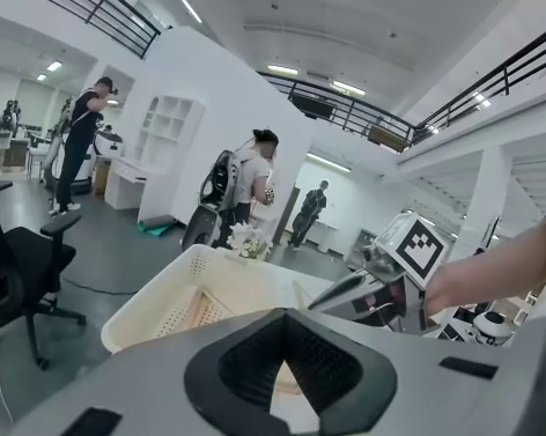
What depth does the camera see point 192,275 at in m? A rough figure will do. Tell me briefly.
Looking through the camera, point 192,275 is about 0.5 m away.

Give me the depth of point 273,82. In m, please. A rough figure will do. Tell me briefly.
Measured from the camera, point 273,82 is 3.8 m away.

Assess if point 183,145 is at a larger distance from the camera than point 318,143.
nope

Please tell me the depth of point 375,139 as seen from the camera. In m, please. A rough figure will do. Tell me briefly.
Point 375,139 is at a depth of 3.3 m.

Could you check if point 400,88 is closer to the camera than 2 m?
nope

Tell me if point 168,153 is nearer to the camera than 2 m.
nope

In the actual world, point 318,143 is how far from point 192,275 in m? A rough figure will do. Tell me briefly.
In the real scene, point 318,143 and point 192,275 are separated by 3.8 m, point to point.

